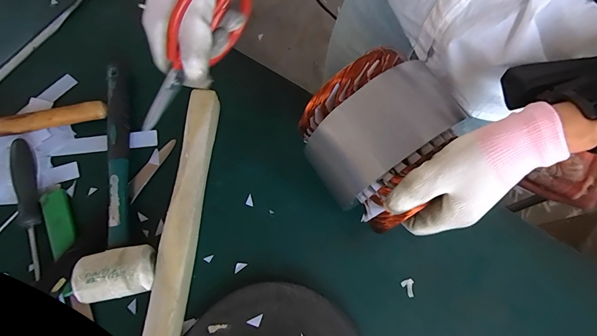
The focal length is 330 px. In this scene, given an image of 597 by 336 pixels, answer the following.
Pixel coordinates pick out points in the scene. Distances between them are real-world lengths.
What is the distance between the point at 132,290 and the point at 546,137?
0.380 meters

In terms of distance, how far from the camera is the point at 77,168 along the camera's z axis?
0.397 m

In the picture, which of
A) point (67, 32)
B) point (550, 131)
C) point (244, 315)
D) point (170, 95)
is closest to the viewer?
point (550, 131)

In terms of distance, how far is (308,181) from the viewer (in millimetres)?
411

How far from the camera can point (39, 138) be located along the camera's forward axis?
0.402 meters

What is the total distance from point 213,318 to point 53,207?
21.8cm

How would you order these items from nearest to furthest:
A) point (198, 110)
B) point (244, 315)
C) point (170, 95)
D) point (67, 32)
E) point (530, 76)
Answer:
point (530, 76) < point (170, 95) < point (244, 315) < point (198, 110) < point (67, 32)

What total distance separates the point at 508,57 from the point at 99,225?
43.9cm

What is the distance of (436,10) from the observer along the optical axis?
1.005 feet

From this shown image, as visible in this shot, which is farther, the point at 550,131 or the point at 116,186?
the point at 116,186

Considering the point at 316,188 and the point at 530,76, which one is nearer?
the point at 530,76

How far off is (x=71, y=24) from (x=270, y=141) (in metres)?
0.324

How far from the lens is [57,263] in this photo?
13.60 inches

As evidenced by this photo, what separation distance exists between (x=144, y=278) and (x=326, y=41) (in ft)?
3.813

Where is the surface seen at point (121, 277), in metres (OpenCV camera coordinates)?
(-0.170, 0.105, 0.320)

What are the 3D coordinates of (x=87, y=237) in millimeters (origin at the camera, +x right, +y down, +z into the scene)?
(-229, 75, 362)

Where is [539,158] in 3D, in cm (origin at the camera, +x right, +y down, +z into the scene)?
(17.5, -0.7, 24.1)

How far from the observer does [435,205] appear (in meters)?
0.273

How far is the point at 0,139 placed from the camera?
389 millimetres

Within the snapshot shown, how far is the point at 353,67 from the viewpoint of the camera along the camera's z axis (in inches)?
12.05

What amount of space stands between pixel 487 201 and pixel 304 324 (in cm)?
21.3

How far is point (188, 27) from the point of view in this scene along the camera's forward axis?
26.5 centimetres

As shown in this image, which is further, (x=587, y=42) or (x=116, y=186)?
(x=116, y=186)
